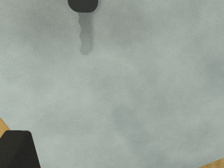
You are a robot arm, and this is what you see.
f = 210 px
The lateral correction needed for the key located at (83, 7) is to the left.
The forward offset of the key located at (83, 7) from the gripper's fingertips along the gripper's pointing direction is 91 mm.
